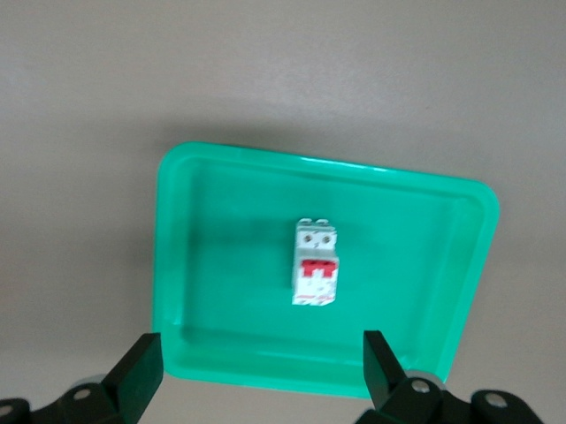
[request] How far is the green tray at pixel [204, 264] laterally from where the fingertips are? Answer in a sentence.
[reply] I need to move sideways to line up with the green tray at pixel [204, 264], and the move is 7.6 centimetres to the left.
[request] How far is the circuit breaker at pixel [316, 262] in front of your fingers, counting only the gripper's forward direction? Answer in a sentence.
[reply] Moving straight along its axis, the tool tip reaches the level of the circuit breaker at pixel [316, 262] after 13.9 centimetres.
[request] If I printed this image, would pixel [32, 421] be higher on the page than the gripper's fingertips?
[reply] No.
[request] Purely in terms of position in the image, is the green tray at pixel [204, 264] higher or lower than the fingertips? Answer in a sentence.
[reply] The green tray at pixel [204, 264] is higher in the image.
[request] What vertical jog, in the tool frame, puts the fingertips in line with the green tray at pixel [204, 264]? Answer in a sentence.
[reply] In the gripper frame, the vertical correction needed to align with the green tray at pixel [204, 264] is 2.1 centimetres down.
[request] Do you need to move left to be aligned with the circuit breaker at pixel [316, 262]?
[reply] No.
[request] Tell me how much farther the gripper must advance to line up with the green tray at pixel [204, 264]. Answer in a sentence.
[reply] Along the gripper's pointing direction, the green tray at pixel [204, 264] lies ahead of the fingertips by 21.2 centimetres.
